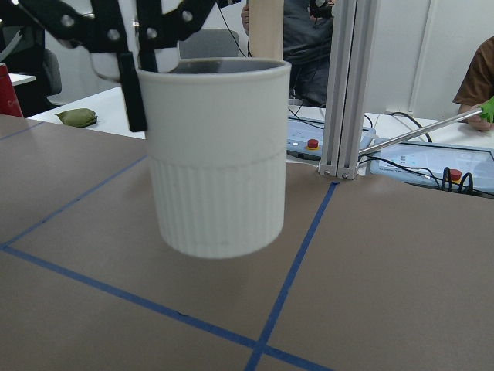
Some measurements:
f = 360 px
Operator: What would a ruler say the cup is, lengthwise? Roughly is fine.
Robot: 144 millimetres.
Operator: Any idea how wide the cup is? Roughly is fine.
Robot: 90 millimetres.
Operator: Estimate the camera's range to the cup. Roughly is fine.
Robot: 199 millimetres.
